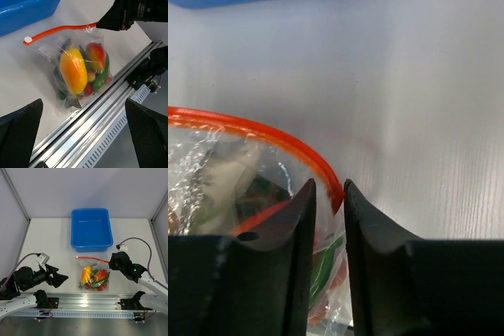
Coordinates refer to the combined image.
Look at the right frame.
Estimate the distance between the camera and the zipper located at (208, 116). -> 201 mm
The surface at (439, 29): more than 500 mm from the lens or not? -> no
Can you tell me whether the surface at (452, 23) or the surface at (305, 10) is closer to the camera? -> the surface at (452, 23)
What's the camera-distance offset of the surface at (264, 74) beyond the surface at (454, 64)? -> 55 mm
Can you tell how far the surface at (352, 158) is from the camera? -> 280 mm
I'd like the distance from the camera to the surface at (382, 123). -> 270 mm
